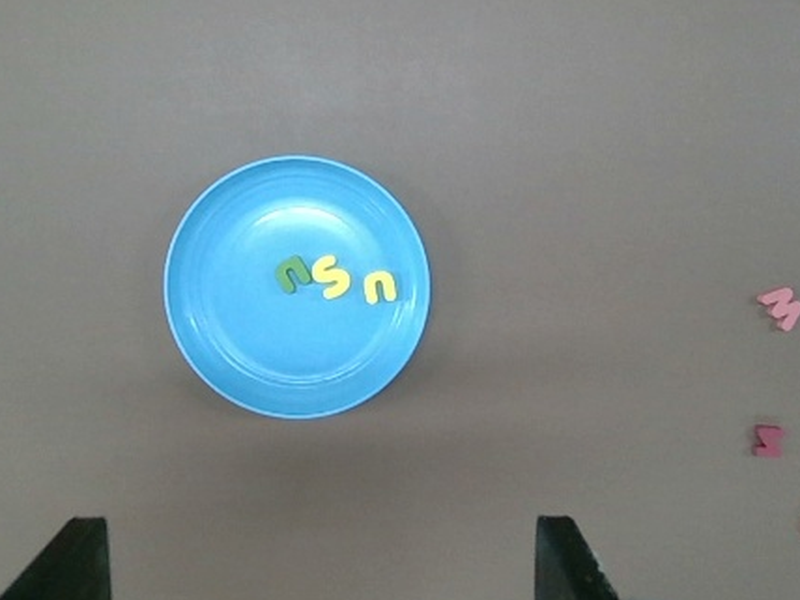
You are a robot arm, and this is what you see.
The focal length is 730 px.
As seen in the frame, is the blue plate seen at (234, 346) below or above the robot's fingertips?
above

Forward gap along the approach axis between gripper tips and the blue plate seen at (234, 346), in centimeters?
39.2 cm

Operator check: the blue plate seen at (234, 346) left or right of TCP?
left

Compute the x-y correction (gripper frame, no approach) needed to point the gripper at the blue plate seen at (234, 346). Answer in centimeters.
left 9.5 cm / down 4.0 cm

